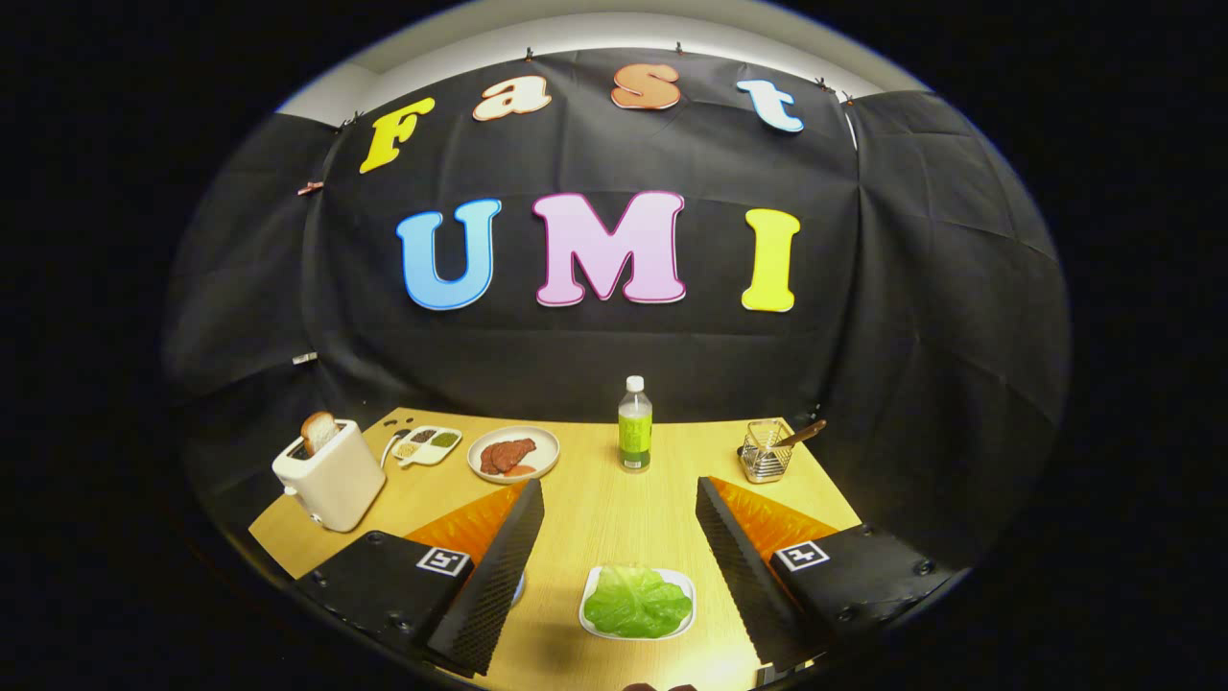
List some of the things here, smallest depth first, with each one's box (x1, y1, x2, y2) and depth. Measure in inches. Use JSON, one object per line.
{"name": "metal wire basket", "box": [740, 420, 792, 484], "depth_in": 20.2}
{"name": "green bottle", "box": [619, 375, 652, 470], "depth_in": 20.9}
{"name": "brown meat", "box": [481, 439, 536, 474], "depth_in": 22.7}
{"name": "white rectangular plate", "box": [398, 425, 463, 467], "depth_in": 22.9}
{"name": "white round plate", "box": [467, 425, 559, 484], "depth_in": 24.7}
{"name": "purple letter M", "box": [533, 191, 685, 306], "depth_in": 27.1}
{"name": "blue letter U", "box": [396, 199, 501, 311], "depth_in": 28.4}
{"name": "yellow letter I", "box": [742, 208, 800, 312], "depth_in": 29.4}

